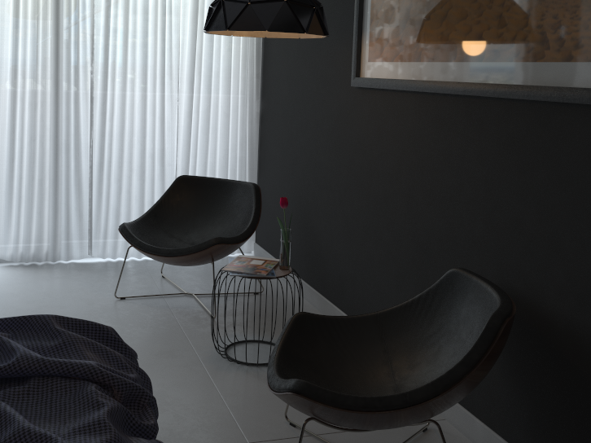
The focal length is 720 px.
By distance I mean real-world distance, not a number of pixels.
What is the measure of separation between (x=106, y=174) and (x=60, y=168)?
0.32 meters

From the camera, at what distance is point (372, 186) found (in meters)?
3.66

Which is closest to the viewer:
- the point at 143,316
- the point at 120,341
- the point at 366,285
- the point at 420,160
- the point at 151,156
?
the point at 120,341

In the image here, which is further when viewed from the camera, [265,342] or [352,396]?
[265,342]

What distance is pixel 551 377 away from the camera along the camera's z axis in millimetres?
2511

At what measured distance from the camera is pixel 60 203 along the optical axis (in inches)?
195

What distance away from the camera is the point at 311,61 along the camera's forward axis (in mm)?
4351

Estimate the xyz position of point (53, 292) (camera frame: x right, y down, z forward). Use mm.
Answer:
(-1482, 436, 4381)

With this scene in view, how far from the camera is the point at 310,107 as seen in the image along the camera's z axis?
4389 mm

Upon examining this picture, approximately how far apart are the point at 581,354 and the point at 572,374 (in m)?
0.08

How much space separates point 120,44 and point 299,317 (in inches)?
113

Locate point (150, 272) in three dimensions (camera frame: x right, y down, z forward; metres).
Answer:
(-0.99, 0.35, 4.92)

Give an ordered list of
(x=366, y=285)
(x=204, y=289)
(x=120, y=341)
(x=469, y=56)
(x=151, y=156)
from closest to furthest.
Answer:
1. (x=120, y=341)
2. (x=469, y=56)
3. (x=366, y=285)
4. (x=204, y=289)
5. (x=151, y=156)

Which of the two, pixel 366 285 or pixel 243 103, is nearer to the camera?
pixel 366 285

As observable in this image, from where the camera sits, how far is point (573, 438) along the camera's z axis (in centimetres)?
243

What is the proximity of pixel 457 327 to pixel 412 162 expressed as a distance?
87 centimetres

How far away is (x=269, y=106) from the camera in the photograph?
5121 millimetres

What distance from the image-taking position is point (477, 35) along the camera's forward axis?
277cm

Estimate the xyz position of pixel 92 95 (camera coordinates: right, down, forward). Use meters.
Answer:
(-1.41, -0.87, 4.85)

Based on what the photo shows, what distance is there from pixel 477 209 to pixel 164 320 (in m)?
1.95

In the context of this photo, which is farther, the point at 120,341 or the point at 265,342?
the point at 265,342

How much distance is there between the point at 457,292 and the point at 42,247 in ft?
10.6

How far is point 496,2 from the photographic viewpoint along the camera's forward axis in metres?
2.64
